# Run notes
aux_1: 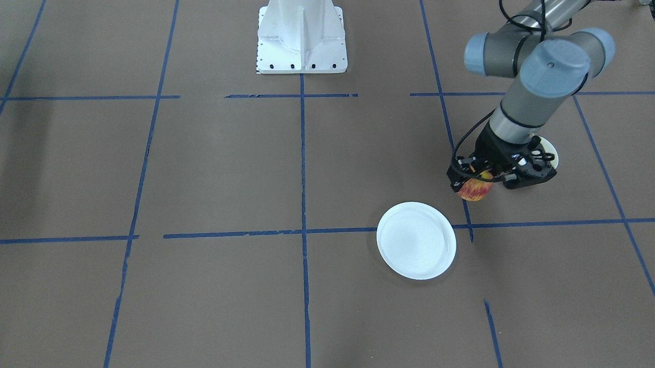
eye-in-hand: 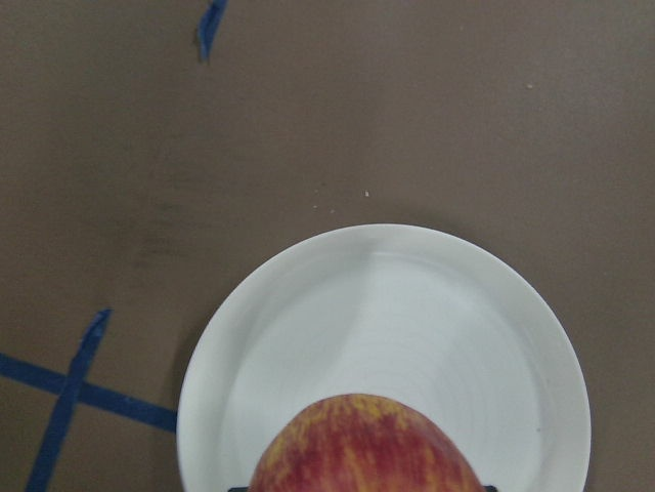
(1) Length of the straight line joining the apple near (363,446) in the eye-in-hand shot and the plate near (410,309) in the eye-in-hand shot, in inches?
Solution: It's about 4.0 inches.
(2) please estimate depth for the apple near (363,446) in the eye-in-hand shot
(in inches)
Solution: Maybe 5.7 inches.
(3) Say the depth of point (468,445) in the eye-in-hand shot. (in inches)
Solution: The depth is 9.1 inches.
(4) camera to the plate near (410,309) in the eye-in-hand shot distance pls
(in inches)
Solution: Roughly 9.3 inches.
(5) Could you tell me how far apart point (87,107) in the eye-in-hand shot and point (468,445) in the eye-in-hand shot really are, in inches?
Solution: Around 9.9 inches, point to point.
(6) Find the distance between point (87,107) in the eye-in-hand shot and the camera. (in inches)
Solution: Roughly 9.4 inches.
